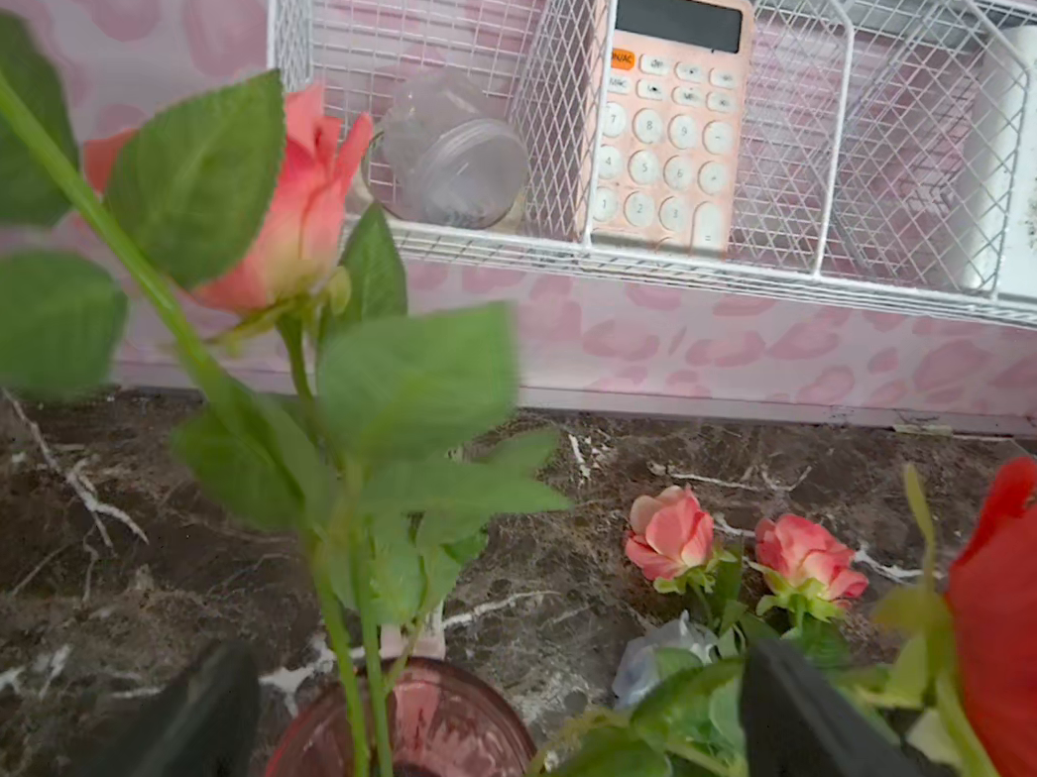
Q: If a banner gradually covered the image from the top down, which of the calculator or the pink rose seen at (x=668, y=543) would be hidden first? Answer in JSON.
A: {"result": "the calculator"}
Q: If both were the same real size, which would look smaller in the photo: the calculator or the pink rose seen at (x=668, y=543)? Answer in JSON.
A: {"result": "the pink rose"}
